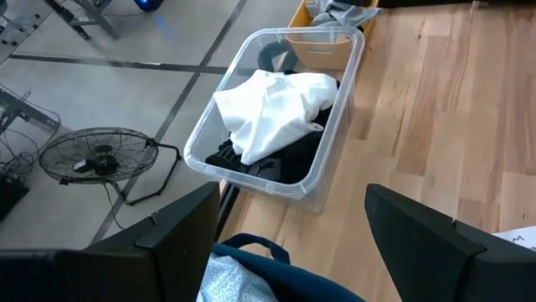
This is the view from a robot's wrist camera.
Input: sideways and vertical correction to aim the gripper at the pale blue cloth at (239, 281)? Report lengths in inches. Leave out the unit. Count right and down as positive.
Output: (-1.7, 6.5)
Input: Tell me how far the end effector's fingertips are from the white cloth at (272, 110). Report lengths in inches. Leave out the unit.
Output: 9.8
Input: What distance along the pointing axis separates the jaws from the pale blue cloth at (239, 281)? Report lengths in inches. Leave out the unit.
Output: 4.8
